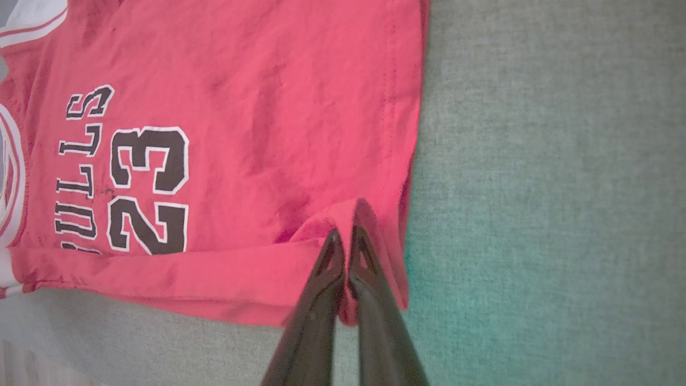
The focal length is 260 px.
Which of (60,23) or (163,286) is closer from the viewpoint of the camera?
(163,286)

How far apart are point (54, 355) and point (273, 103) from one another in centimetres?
36.4

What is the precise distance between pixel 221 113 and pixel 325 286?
122mm

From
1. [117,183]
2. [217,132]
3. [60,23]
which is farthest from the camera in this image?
[60,23]

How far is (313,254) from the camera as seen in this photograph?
0.398ft

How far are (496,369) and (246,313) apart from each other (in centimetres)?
13.2

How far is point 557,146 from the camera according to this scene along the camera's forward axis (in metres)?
0.106

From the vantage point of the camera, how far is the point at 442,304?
12.3 cm

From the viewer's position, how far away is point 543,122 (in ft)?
0.352

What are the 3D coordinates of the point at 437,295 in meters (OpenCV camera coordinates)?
(0.044, 0.038, 0.123)

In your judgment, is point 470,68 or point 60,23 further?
point 60,23

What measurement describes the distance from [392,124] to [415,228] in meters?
0.049

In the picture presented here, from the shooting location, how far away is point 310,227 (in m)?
0.127

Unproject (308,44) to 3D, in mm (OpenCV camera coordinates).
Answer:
(-18, -88, 134)

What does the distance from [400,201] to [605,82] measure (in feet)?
0.310

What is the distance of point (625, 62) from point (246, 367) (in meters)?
0.243

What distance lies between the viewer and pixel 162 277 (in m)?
0.162

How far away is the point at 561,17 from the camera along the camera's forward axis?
0.105m

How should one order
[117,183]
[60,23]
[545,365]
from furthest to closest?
[60,23]
[117,183]
[545,365]

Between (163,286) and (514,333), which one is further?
(163,286)

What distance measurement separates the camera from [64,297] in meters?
0.230

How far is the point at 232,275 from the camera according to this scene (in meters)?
0.142

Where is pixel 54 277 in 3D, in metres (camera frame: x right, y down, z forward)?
(-0.241, 0.052, 0.209)
